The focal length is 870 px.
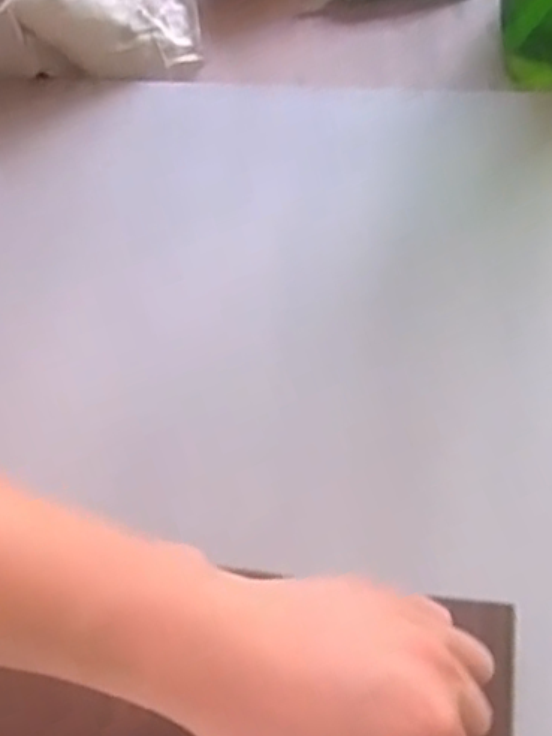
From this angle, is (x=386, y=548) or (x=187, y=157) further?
(x=187, y=157)

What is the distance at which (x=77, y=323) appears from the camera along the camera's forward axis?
458 millimetres

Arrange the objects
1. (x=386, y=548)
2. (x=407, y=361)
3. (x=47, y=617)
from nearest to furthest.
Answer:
(x=47, y=617), (x=386, y=548), (x=407, y=361)

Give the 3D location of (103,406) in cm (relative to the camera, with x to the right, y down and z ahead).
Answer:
(-8.6, 2.0, 43.5)

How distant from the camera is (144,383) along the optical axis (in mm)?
439

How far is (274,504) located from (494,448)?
107 millimetres

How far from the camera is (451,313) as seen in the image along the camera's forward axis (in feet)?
1.449

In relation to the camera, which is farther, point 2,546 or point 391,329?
point 391,329

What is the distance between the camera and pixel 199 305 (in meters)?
0.454

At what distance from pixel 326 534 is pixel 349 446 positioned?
45 millimetres

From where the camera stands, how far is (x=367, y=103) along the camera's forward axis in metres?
0.500

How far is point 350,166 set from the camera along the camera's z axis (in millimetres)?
477

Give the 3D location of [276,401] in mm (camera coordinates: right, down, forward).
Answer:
(0, 17, 426)

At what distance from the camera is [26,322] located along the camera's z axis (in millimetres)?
458

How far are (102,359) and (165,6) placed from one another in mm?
222

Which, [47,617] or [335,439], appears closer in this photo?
[47,617]

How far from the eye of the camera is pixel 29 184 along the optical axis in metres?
0.498

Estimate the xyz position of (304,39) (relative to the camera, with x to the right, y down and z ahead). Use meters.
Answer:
(0.018, -0.201, 0.557)

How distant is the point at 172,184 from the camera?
48.3 cm

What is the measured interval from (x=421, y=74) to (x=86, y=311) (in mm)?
249

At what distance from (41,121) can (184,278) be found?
0.138 metres

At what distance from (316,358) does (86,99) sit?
21.3 cm

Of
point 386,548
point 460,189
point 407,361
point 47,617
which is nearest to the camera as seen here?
point 47,617
